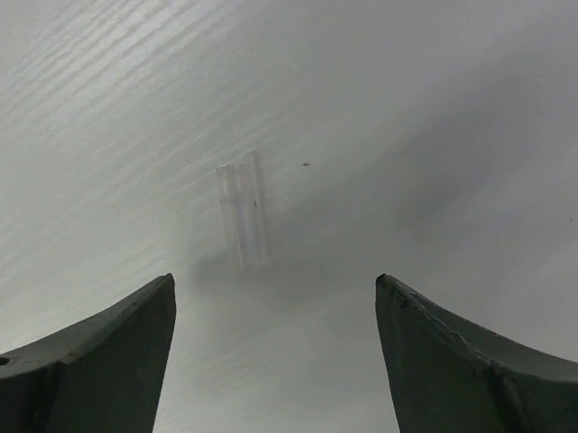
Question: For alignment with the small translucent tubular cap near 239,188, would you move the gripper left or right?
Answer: Left.

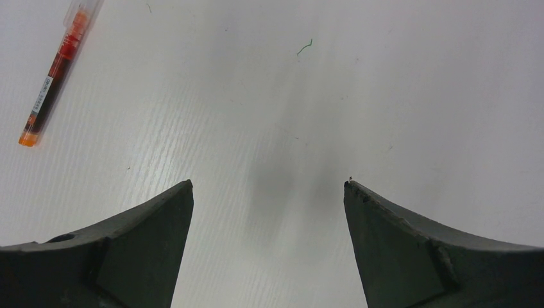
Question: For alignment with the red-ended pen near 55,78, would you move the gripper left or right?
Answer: Left.

